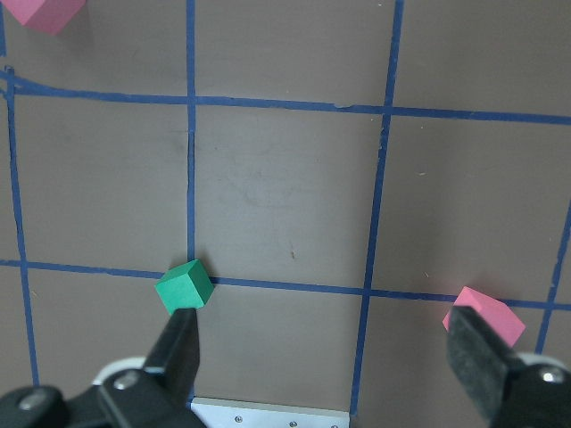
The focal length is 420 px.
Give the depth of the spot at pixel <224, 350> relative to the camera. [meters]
That's 0.600 m.
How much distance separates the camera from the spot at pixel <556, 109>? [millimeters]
Around 488 mm.
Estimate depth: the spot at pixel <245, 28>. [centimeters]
I'd say 49.0 cm.
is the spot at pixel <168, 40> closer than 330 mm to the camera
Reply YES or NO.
NO
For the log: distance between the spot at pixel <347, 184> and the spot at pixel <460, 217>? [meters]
Estimated: 0.149 m.
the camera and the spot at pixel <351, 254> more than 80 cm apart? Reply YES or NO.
NO
